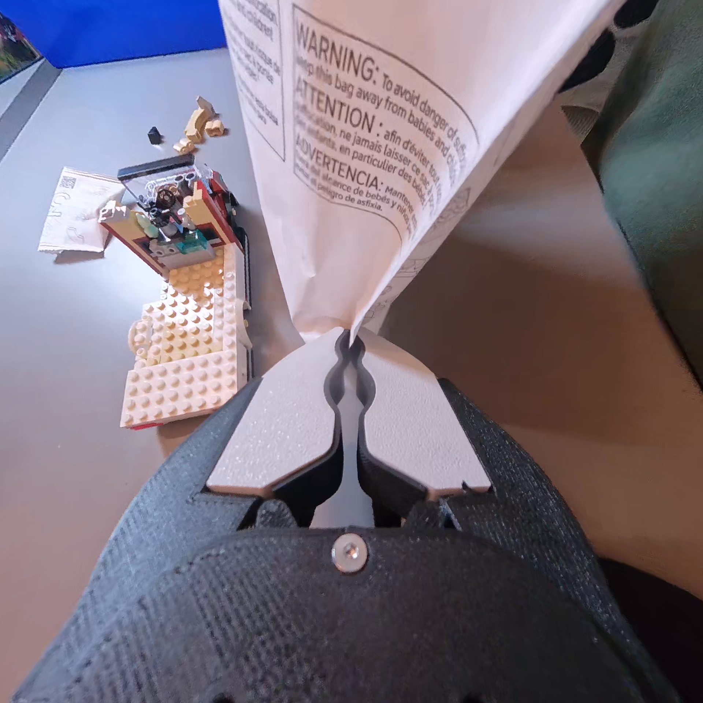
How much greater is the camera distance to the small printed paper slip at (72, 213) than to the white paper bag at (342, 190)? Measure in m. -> 0.160 m.
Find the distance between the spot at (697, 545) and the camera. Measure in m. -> 0.126 m.
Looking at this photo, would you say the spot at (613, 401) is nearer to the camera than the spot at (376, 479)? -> No.
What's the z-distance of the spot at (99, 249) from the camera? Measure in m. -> 0.244 m.
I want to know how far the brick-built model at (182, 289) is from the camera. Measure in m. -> 0.192 m.
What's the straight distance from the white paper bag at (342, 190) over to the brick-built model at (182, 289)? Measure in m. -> 0.150 m.
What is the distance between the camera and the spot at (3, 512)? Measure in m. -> 0.167 m.
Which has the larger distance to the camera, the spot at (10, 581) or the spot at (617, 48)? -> The spot at (617, 48).
